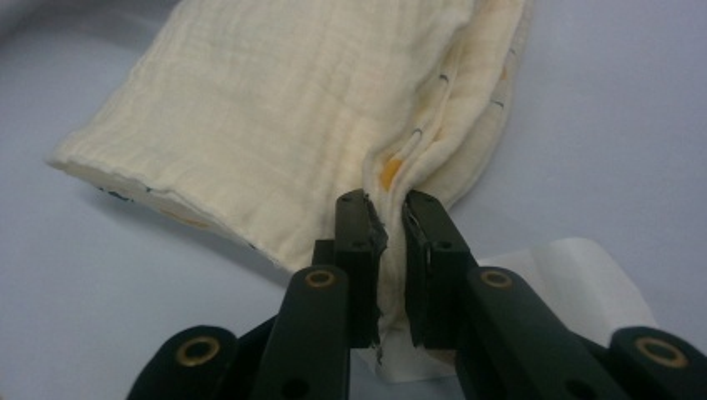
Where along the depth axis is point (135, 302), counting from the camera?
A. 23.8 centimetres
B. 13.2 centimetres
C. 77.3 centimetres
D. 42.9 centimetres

B. 13.2 centimetres

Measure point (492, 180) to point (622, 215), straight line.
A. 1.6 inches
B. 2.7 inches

A. 1.6 inches

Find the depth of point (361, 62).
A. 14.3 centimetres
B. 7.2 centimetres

A. 14.3 centimetres

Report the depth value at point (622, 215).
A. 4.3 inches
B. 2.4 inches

A. 4.3 inches

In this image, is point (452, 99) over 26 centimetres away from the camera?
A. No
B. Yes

A. No

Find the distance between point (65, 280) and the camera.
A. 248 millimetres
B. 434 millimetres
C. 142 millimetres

C. 142 millimetres

